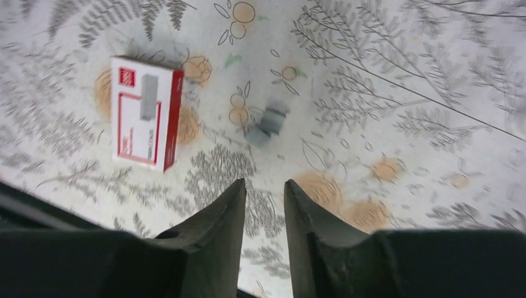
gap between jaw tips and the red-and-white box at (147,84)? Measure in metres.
0.091 m

